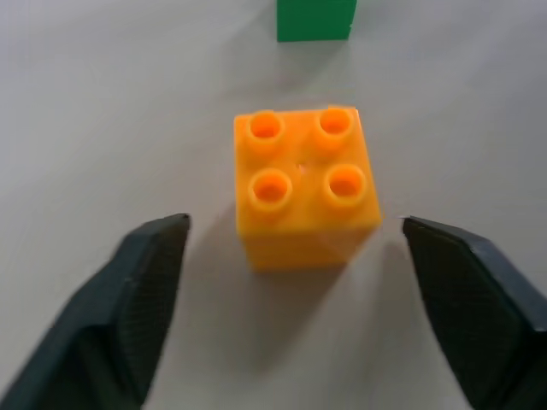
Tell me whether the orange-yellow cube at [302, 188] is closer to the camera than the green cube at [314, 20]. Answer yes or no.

Yes

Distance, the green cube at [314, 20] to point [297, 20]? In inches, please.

0.3 inches

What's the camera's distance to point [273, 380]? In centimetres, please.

9.4 centimetres

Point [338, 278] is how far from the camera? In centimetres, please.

10.5 centimetres

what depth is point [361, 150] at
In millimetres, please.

86 millimetres

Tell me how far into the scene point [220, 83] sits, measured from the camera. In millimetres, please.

144 millimetres

